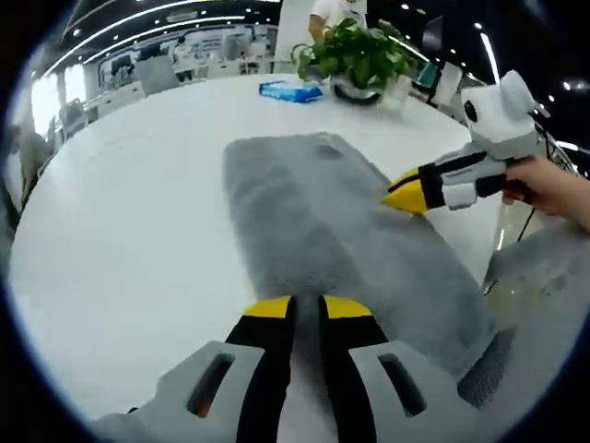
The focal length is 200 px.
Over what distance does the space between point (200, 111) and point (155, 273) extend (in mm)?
422

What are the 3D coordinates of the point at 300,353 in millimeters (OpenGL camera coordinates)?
(-2, -85, -99)

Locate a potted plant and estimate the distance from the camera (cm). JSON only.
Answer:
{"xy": [354, 63], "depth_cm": 39.1}

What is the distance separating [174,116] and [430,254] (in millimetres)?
564

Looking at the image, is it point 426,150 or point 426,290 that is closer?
point 426,290

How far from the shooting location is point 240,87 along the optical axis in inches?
22.87

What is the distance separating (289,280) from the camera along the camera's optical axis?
5.10 inches

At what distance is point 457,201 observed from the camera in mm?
133

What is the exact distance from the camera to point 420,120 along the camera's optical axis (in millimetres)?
584

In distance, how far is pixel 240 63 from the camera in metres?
1.903

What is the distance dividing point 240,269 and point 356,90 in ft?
1.888

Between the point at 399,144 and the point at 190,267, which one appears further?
the point at 399,144

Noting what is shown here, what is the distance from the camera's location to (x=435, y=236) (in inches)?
6.57

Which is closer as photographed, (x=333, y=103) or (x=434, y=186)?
(x=434, y=186)

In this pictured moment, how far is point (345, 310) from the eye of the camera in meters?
0.092

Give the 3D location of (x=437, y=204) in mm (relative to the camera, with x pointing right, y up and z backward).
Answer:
(129, 11, -155)

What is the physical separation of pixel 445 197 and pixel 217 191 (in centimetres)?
22.9

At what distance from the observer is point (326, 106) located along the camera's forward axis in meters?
0.460
